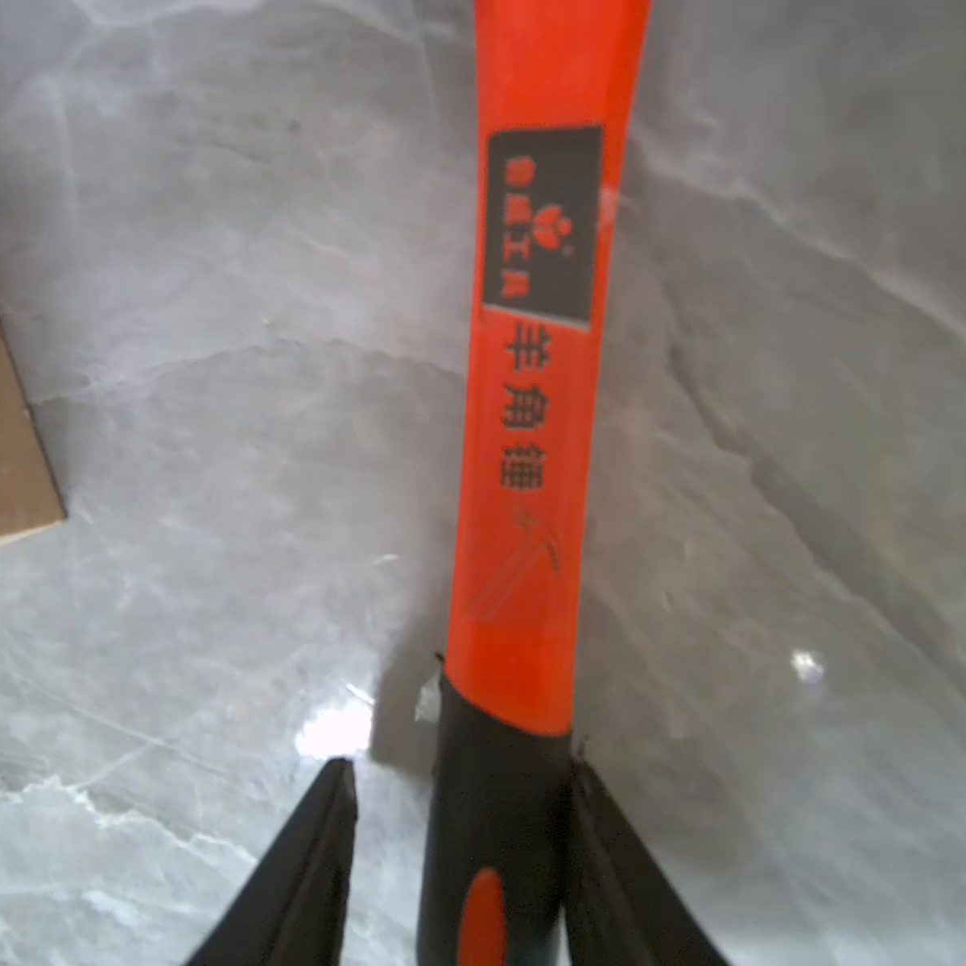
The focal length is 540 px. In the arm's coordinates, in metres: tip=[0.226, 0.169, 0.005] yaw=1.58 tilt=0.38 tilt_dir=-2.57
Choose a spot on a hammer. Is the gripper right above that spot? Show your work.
Hammer: pixel (544, 376)
Spot straight below the gripper: (454, 791)
Error right in the image ≈ 0.014 m
Error up in the image ≈ 0.066 m
Image right, in the arm's axes = (cos(yaw), sin(yaw)) = (cos(1.58), sin(1.58)) = (-0.009, 1.000)
Image up, in the arm's axes = (-sin(yaw), cos(yaw)) = (-1.000, -0.009)
Move = error right * image right + error up * image up = 0.014 * (-0.009, 1.000) + 0.066 * (-1.000, -0.009) = (-0.066, 0.013) m
Goal = tip + move = (0.226, 0.169) + (-0.066, 0.013) = (0.160, 0.182) m
Distance to move = sqrt((-0.066)^2 + 0.013^2) = 0.067 m
Lined up (within 0.02 m)? 0.067 >= 0.02, so no
